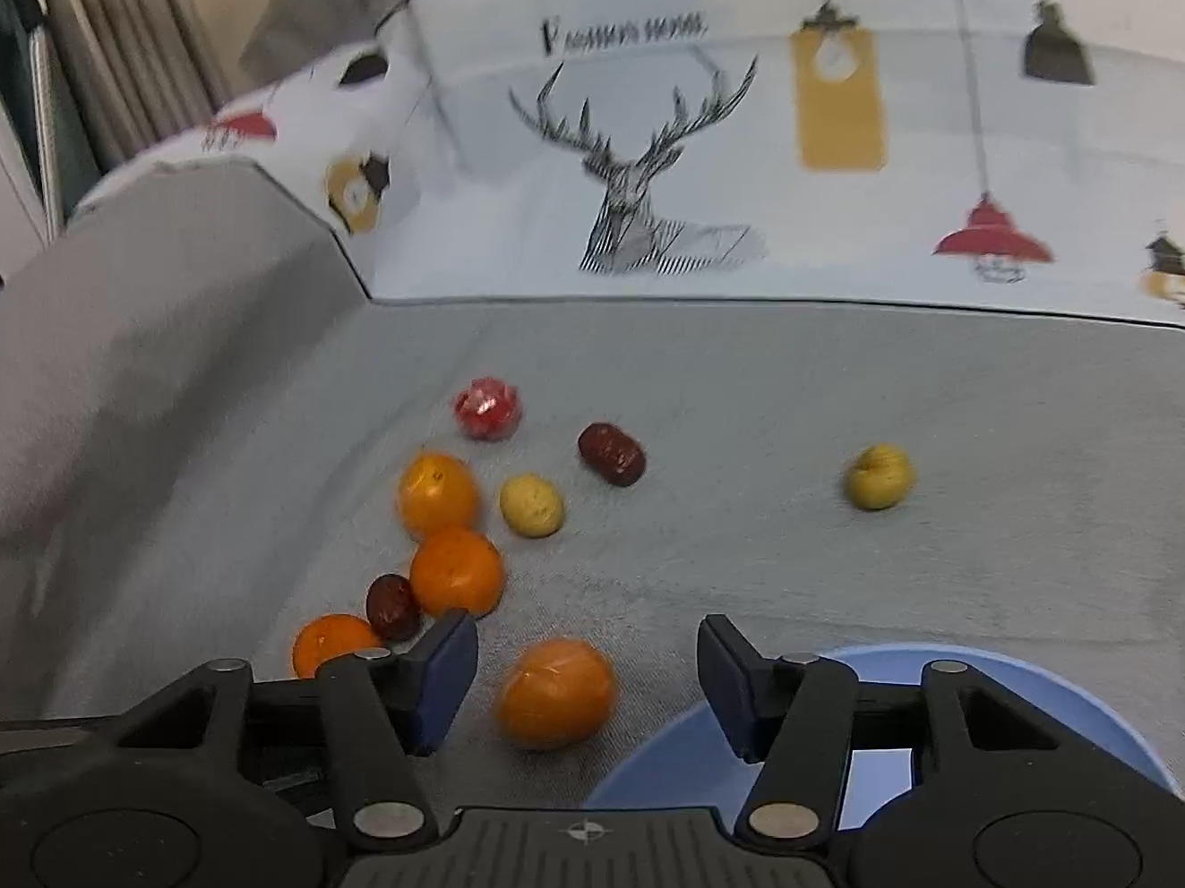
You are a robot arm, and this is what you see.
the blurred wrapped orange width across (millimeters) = 40
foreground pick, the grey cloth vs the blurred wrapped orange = blurred wrapped orange
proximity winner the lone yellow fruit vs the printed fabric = lone yellow fruit
